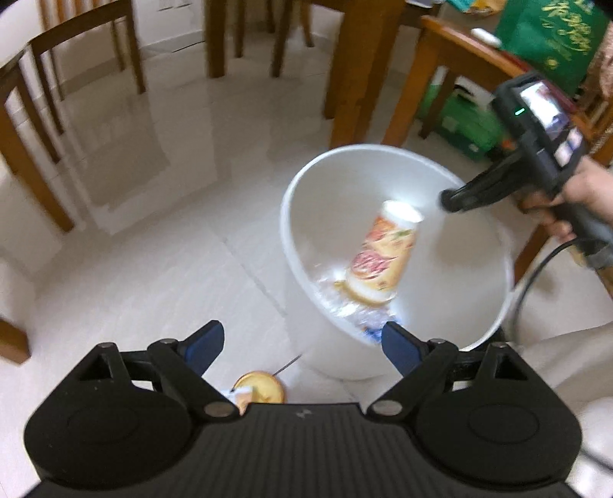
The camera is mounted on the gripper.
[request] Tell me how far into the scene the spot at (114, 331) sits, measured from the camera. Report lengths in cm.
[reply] ~43.3 cm.
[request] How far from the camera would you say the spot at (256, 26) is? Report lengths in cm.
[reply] ~148.5 cm.
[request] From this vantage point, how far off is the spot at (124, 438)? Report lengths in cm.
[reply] ~4.1 cm.
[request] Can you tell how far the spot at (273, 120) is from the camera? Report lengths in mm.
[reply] ~873 mm.
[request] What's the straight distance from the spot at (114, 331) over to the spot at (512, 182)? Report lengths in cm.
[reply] ~62.2 cm.
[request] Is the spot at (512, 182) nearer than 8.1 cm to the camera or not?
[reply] No.
